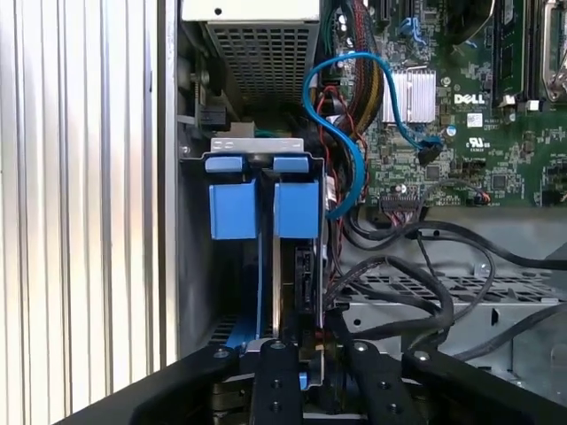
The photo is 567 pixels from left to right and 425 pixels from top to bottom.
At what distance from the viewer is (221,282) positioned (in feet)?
0.851

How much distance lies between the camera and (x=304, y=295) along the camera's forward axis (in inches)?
6.80

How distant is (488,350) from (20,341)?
0.388 m

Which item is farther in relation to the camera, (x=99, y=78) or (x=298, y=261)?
(x=99, y=78)

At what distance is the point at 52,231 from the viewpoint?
0.320 m

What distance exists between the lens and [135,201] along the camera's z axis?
32.1 centimetres

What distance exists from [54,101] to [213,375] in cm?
32.9

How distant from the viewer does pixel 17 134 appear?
31.8 centimetres

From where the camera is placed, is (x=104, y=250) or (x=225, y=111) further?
(x=104, y=250)

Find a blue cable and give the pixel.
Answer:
(342, 137)

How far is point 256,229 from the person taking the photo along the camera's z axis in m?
0.172

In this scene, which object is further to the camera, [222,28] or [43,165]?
[43,165]

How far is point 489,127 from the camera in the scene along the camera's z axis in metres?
0.301

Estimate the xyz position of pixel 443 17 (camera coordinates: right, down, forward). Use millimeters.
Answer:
(137, -171, 296)

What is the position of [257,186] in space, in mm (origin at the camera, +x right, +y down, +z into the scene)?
(-13, -15, 176)

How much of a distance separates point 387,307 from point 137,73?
29.2 centimetres

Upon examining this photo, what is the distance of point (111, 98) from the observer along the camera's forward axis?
12.55 inches

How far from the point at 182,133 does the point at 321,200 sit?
7.4 cm
